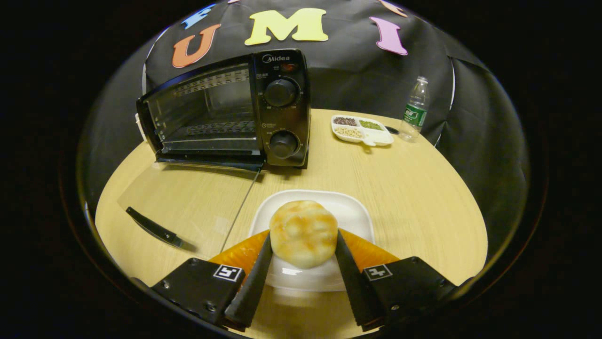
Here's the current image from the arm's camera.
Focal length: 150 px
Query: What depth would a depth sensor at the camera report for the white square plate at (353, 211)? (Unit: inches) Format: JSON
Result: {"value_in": 7.5}
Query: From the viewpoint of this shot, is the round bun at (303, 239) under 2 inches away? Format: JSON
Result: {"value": false}
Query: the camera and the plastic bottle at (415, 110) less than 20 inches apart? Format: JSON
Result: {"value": true}
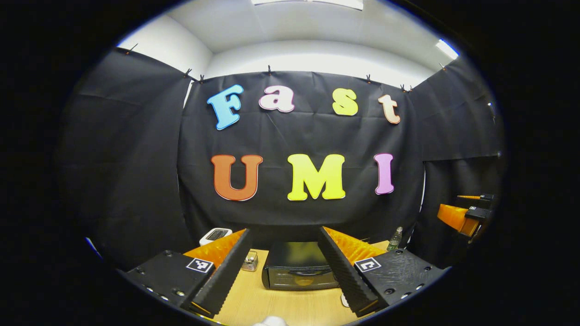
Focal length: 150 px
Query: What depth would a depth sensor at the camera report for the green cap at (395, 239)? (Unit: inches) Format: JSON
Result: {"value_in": 19.5}
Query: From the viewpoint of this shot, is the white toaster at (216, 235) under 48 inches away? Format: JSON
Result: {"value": true}
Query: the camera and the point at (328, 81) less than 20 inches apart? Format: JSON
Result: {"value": false}
